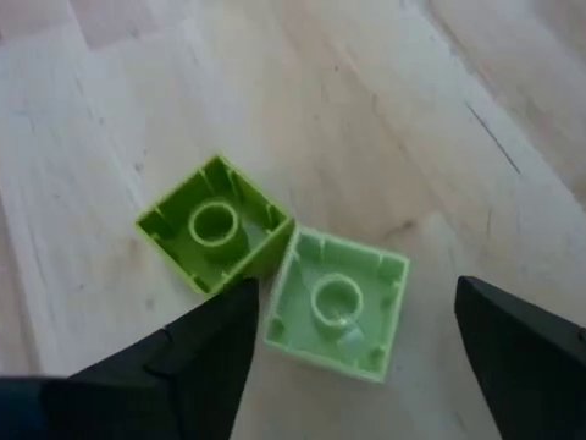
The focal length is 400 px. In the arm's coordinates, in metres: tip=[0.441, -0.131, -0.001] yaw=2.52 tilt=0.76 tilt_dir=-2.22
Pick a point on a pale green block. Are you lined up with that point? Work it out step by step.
Pale green block: pixel (335, 302)
Where the gripper would land, going straight down: (360, 293)
Gap right in the image ≈ -0.007 m
Gap up in the image ≈ -0.004 m
Image right, in the arm's axes = (cos(yaw), sin(yaw)) = (cos(2.52), sin(2.52)) = (-0.813, 0.582)
Image up, in the arm's axes = (-sin(yaw), cos(yaw)) = (-0.582, -0.813)
Move = gap right × image right + gap up × image up = -0.007 × (-0.813, 0.582) + (-0.004) × (-0.582, -0.813) = (0.008, -0.001) m
New position = tip + move = (0.441, -0.131) + (0.008, -0.001) = (0.449, -0.132) m
Distance to move = √(0.008² + (-0.001)²) = 0.008 m
Lined up (within 0.02 m)? 0.008 < 0.02, so yes
